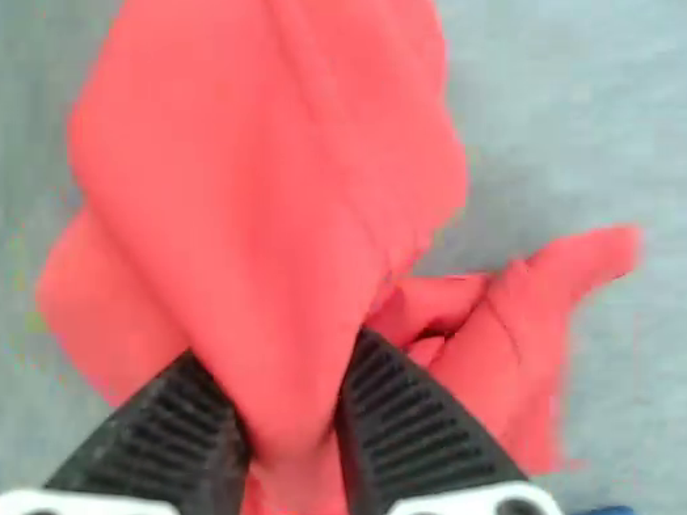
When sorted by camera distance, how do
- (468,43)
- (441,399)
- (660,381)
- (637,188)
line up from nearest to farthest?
(441,399)
(468,43)
(637,188)
(660,381)

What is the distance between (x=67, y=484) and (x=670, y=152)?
9.70 inches

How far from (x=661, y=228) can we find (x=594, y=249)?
4.1 cm

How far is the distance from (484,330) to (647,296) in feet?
0.31

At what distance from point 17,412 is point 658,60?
0.28 metres

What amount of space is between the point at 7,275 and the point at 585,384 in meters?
0.24

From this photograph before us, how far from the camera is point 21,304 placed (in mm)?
220

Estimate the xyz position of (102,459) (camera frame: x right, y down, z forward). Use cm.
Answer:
(-3.4, 2.9, 8.5)

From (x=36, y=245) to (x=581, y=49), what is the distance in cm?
21.4

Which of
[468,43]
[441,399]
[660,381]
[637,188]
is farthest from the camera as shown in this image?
[660,381]

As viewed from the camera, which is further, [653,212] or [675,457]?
[675,457]

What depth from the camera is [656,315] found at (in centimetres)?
26.7

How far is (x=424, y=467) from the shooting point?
0.09 m

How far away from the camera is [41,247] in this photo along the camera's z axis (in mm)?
215

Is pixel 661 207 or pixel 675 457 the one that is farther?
pixel 675 457

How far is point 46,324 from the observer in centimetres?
22.3

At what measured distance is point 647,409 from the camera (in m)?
0.28

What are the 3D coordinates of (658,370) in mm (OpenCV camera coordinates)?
(143, 51, 276)

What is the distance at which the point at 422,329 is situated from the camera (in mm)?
220

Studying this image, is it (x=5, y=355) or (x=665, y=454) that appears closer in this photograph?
(x=5, y=355)

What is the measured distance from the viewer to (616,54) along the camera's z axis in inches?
8.93

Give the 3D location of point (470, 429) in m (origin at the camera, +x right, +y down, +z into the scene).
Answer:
(0.020, 0.027, 0.095)

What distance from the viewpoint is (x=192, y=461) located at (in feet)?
0.30
